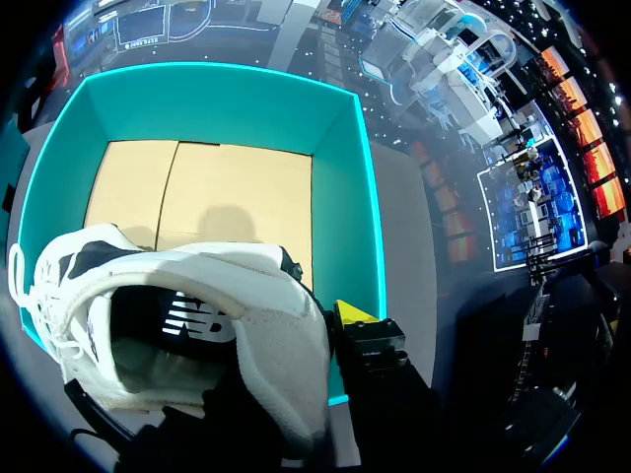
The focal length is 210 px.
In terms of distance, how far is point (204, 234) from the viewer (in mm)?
233

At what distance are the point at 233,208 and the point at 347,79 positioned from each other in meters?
0.459

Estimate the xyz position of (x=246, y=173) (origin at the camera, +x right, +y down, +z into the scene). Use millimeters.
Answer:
(-98, -75, 272)

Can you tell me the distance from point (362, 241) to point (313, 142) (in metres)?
0.180

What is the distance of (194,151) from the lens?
248 mm

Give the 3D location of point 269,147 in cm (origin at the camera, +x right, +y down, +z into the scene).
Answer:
(-7.1, -11.9, 28.7)

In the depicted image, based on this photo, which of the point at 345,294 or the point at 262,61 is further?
the point at 262,61

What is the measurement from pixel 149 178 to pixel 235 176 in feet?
0.423

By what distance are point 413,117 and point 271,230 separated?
556 mm

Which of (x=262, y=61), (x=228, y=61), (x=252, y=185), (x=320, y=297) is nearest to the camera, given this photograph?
(x=320, y=297)

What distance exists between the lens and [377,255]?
0.517ft

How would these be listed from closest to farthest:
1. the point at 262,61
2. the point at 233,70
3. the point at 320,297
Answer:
the point at 233,70
the point at 320,297
the point at 262,61

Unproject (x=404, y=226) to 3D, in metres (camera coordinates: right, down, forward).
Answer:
(0.167, -0.003, 0.379)

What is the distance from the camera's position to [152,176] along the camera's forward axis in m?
0.215

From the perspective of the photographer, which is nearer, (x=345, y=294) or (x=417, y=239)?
(x=345, y=294)

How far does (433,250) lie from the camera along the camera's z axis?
39.9cm

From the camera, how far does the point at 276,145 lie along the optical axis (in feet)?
0.934

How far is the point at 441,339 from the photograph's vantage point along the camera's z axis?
1.190 ft

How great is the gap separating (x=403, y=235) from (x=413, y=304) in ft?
0.436

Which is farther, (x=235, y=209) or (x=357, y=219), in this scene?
(x=235, y=209)

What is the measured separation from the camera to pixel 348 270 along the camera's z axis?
193 mm

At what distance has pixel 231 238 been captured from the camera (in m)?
0.245

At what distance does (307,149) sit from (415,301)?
32.9cm
